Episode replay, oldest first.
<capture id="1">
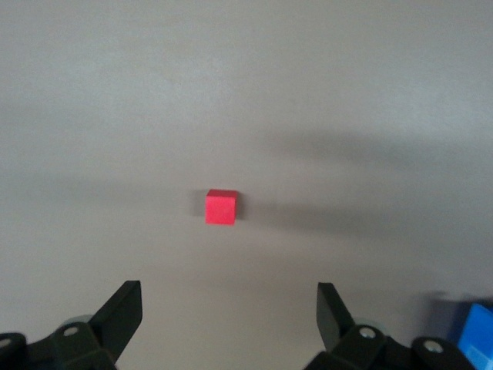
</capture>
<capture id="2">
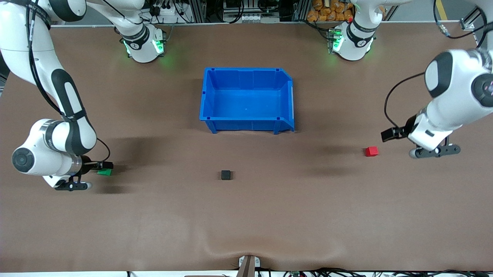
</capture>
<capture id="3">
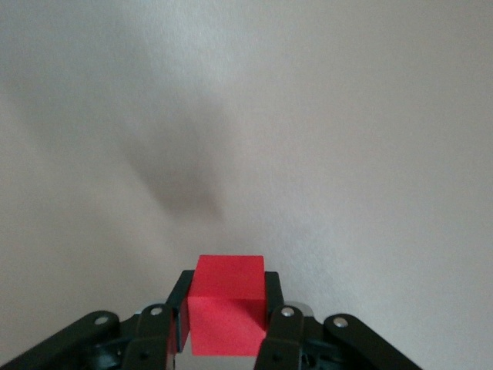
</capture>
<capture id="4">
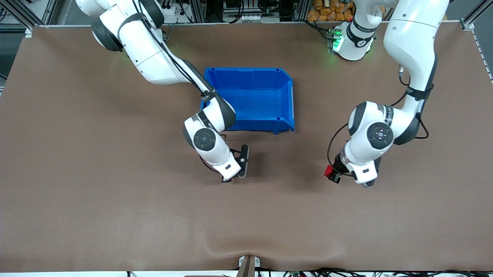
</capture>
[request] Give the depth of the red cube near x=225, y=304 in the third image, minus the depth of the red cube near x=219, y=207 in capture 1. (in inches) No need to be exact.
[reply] -8
